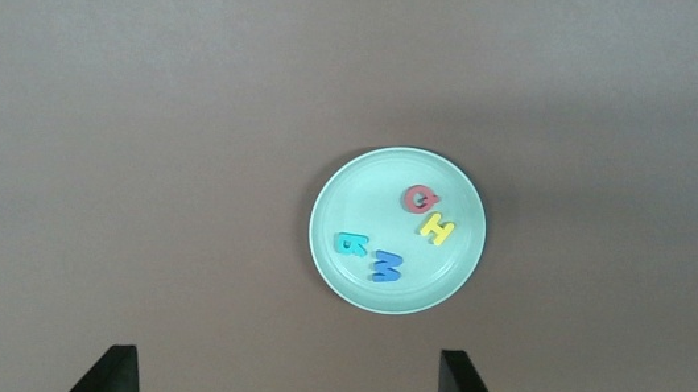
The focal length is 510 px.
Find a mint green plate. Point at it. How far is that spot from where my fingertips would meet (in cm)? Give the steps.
Where the fingertips would meet: pixel (290, 375), depth ≈ 16.4 cm
Mint green plate: pixel (378, 255), depth ≈ 60.7 cm
Ahead = object depth - fingertip depth = 60.7 - 16.4 = 44.3 cm
Right of the fingertips ≈ 7.7 cm
Down from the fingertips ≈ 2.4 cm
Distance = √(ahead² + right² + down²) = √(44.3² + 7.7² + 2.4²) = 45.0 cm
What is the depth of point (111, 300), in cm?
62.4
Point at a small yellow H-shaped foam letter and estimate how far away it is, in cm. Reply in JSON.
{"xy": [430, 228], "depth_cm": 59.4}
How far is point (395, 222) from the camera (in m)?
0.60
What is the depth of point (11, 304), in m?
0.62
